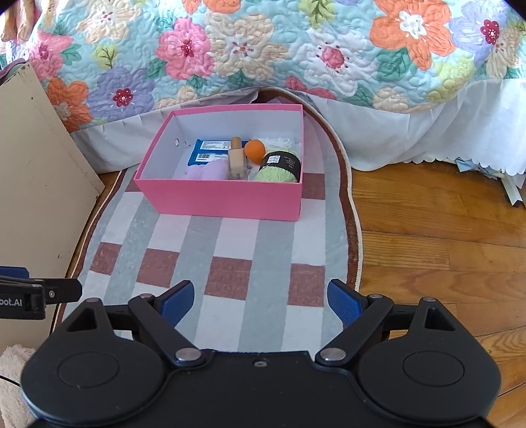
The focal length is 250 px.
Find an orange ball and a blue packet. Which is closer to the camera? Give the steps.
Orange ball: at (254, 149), depth ≈ 44.5 cm
Blue packet: at (206, 151), depth ≈ 51.1 cm
Depths: 44.5 < 51.1
Answer: orange ball
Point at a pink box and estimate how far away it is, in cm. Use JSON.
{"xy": [227, 199], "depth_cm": 39.3}
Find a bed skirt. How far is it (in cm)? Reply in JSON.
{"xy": [410, 135], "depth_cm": 37.8}
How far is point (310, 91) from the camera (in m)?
0.40
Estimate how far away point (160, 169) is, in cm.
45.5
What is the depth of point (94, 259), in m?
0.42
